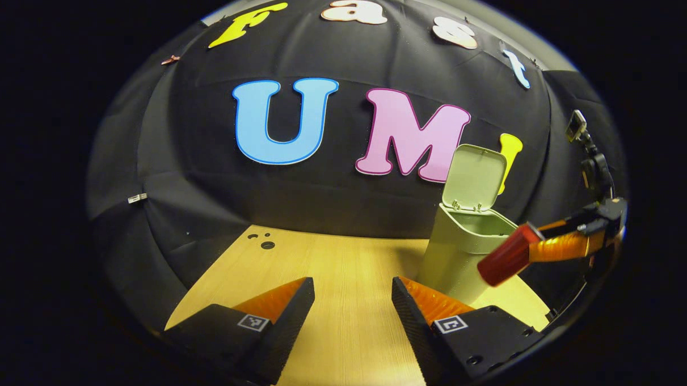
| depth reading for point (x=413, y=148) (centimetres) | 50 |
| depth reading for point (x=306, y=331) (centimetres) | 27 |
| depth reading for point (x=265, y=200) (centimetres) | 60 |
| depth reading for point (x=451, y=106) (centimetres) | 43 |
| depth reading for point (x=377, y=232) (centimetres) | 64 |
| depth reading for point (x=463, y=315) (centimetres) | 6 |
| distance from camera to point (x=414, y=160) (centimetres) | 52 |
